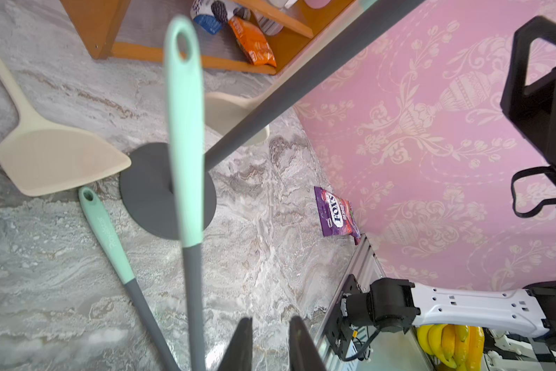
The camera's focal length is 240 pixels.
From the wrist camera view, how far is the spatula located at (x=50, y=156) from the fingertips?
27.7 cm.
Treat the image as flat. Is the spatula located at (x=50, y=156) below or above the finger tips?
Above.
